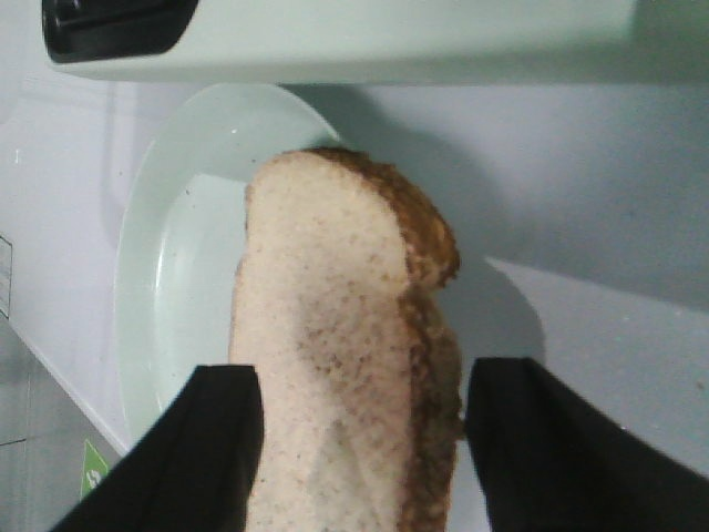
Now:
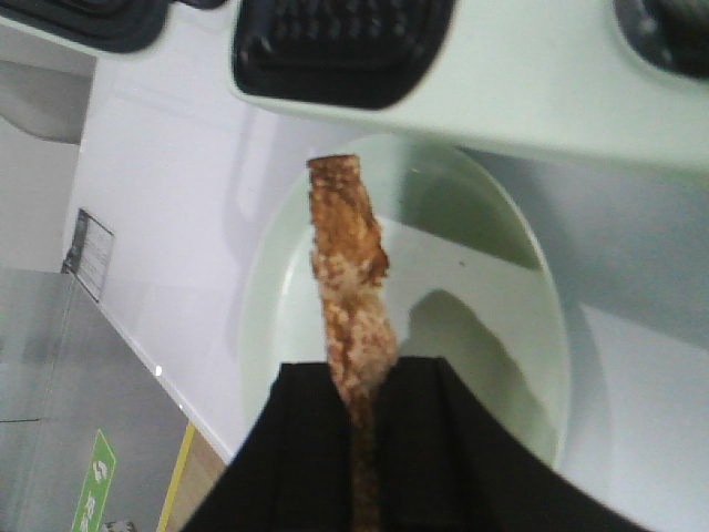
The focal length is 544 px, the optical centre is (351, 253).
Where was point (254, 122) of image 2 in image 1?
[117, 95]
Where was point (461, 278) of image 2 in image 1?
hidden
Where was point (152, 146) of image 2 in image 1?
[31, 142]
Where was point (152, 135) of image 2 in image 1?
[30, 130]
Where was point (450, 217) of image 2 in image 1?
hidden
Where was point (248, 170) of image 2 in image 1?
[119, 151]
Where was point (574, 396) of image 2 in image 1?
hidden
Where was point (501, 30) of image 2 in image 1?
out of view
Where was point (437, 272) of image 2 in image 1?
hidden
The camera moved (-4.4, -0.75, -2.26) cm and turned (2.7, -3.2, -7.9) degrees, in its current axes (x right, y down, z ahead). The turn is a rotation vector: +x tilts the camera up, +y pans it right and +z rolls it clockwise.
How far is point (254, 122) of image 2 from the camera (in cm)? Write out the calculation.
Match in image 1: (117, 95)
Lens distortion: small
Without the rotation = (117, 95) rotated by (-2.7, 3.2, 7.9) degrees = (176, 98)
Disparity in x = 176 − 254 = -78 px
Pixels from centre = 176 − 351 = -175 px
Depth = (focal length × move right − pixels from centre × move ahead) ÷ disparity = (544 × (-4.4) − (-175) × (-2.26)) ÷ (-78) = (-2393.6 − 395.5) ÷ (-78) = -2789.1 ÷ (-78) = 35.8 cm
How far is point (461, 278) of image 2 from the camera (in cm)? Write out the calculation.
Match in image 1: hidden, so can't triangulate
Estimated depth ≈ 21.6 cm
